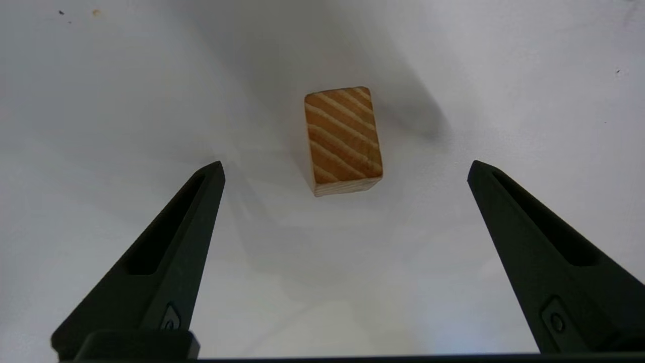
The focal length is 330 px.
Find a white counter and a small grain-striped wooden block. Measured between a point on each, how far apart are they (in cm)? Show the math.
White counter: pixel (101, 101), depth ≈ 11.3 cm
Small grain-striped wooden block: pixel (342, 138), depth ≈ 11.9 cm
Offset in the image plane ≈ 8.6 cm
Depth offset = 11.9 - 11.3 = 0.6 cm
Total distance = sqrt(offset in the image plane^2 + depth offset^2) = sqrt(8.6^2 + 0.6^2) = 8.6 cm
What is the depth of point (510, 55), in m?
0.12
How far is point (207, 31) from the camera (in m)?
0.10
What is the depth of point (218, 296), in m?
0.18
